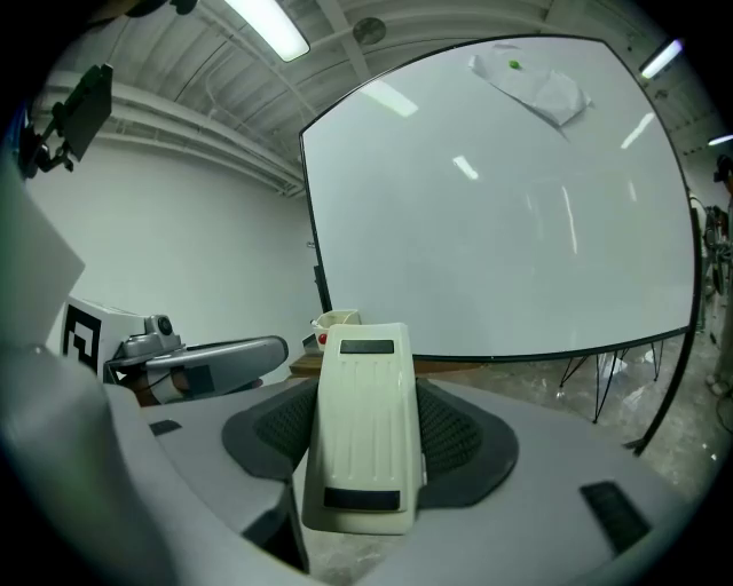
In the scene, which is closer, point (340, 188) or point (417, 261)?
point (417, 261)

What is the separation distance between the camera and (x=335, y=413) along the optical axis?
7.6 centimetres

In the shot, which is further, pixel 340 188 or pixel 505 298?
pixel 340 188

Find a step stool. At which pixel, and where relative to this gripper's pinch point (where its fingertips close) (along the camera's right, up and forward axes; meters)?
(363, 402), offset (0.005, -0.003, -0.028)

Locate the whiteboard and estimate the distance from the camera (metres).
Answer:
(494,219), 0.308 metres

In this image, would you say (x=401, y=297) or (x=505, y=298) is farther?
(x=401, y=297)

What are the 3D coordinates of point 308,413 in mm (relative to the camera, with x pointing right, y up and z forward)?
(-30, -63, 76)

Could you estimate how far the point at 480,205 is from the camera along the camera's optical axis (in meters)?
0.317

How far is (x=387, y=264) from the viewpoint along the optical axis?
1.535 feet

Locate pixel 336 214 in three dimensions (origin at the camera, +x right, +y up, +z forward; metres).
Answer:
(-0.100, 0.251, 0.528)

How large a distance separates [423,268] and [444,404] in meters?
0.386

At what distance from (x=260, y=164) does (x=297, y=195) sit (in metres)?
0.897

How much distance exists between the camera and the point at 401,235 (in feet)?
1.412

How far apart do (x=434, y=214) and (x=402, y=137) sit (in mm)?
236

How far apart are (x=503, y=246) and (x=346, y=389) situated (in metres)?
0.408

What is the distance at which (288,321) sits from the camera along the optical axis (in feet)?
7.171

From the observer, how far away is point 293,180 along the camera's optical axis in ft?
6.680

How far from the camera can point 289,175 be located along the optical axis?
193.7 centimetres

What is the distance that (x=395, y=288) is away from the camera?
0.469 meters
